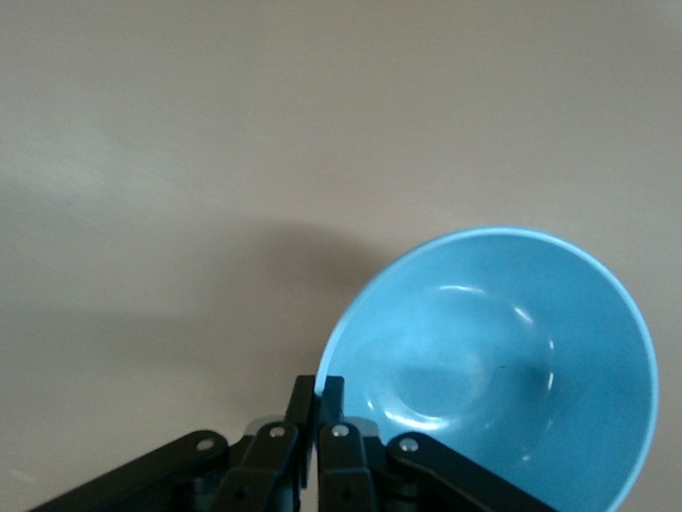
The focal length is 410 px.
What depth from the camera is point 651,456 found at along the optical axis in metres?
0.316

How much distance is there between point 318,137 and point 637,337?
19.7 cm

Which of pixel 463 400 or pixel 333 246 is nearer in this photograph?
pixel 463 400

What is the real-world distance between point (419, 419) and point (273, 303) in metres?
0.117

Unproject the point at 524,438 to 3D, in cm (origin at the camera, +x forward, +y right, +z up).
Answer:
(18.5, 8.1, -8.0)

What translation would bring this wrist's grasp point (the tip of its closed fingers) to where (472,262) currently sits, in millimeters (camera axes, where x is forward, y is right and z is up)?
(6, 63, 61)

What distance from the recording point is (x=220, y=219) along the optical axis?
0.254 m

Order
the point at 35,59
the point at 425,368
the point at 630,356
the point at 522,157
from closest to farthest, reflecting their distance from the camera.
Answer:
the point at 630,356, the point at 425,368, the point at 35,59, the point at 522,157

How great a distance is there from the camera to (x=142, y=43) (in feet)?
0.788

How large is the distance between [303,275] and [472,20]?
0.200m

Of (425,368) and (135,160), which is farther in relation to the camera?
(135,160)

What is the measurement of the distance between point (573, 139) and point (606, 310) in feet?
0.567

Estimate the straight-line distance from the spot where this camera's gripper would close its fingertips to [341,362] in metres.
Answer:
0.024

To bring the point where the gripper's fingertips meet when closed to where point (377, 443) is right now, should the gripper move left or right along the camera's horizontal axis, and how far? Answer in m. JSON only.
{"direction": "right", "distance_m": 0.020}

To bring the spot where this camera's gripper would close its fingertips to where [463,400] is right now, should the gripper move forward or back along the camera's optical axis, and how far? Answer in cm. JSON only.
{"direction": "forward", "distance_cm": 3.0}

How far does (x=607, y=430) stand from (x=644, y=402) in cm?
1.8

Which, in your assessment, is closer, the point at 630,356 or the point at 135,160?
the point at 630,356

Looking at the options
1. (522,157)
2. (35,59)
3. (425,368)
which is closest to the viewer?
(425,368)

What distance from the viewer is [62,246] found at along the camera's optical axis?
241 mm

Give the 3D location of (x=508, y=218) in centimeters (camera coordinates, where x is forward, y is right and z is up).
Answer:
(28.4, 11.3, 2.9)

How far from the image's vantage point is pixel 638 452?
15.3cm

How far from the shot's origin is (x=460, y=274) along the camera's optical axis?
177 millimetres

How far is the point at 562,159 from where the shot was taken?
0.286m

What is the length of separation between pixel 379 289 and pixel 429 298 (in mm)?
25

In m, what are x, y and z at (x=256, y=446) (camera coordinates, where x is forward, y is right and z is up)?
(0.111, -0.024, -0.050)

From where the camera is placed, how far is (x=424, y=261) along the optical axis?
0.560 ft

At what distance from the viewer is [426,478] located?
9.9 centimetres
